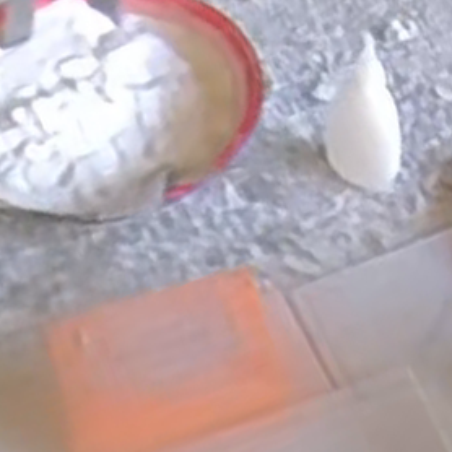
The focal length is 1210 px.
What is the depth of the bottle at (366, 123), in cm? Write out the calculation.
Endpoints: (366, 33), (366, 192)
True size ≈ 8.1 cm
Apparent size = 192 - 33 = 159 px
Depth = focal length × true size / apparent size = 1210 × 8.1 / 159 = 61.6 cm
